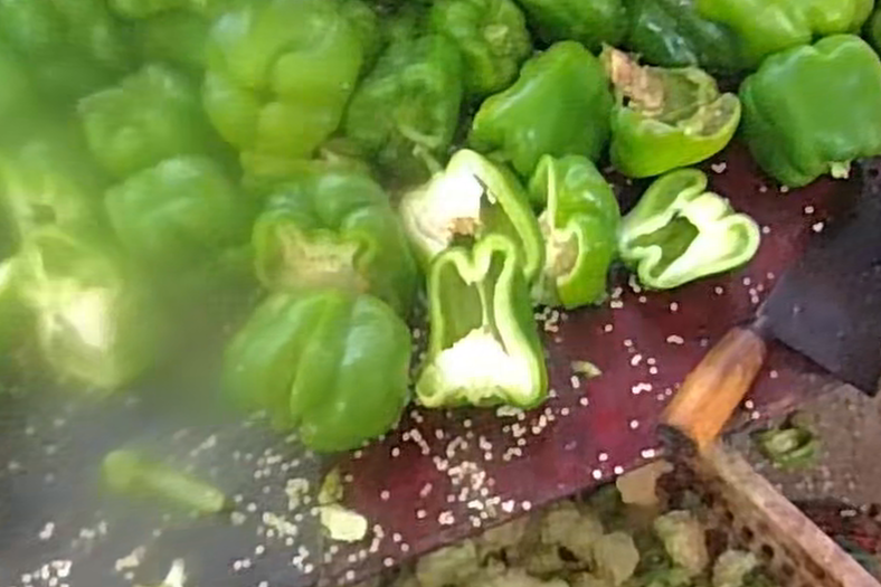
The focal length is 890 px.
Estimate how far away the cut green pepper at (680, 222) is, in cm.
59.0
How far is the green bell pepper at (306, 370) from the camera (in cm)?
52.3
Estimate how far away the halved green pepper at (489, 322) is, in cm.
54.4
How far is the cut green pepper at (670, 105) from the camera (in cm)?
62.5
